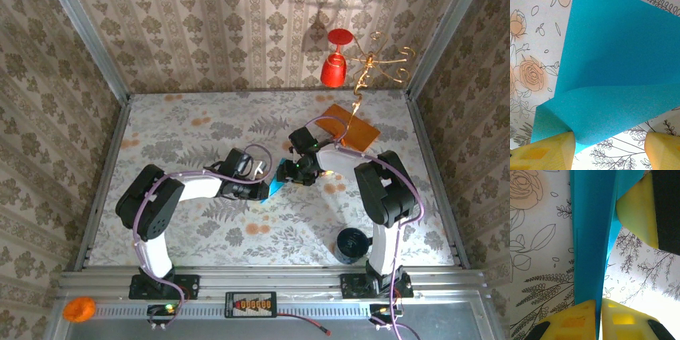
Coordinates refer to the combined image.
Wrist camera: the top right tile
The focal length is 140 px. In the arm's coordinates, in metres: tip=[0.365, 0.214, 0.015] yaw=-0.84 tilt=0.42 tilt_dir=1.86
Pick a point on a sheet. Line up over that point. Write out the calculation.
Sheet: pixel (638, 71)
Where the gripper would land: (613, 136)
Error right in the picture ~ 0.016 m
Error up in the picture ~ 0.046 m
Picture right, in the arm's axes = (cos(yaw), sin(yaw)) = (cos(-0.84), sin(-0.84)) = (0.667, -0.745)
Picture up, in the arm's axes = (-sin(yaw), cos(yaw)) = (0.745, 0.667)
Move = error right * picture right + error up * picture up = 0.016 * (0.667, -0.745) + 0.046 * (0.745, 0.667) = (0.045, 0.019) m
New position = tip + move = (0.365, 0.214) + (0.045, 0.019) = (0.410, 0.233) m
Distance to move = sqrt(0.045**2 + 0.019**2) = 0.049 m
Already lined up (within 0.02 m)? 0.049 >= 0.02, so no
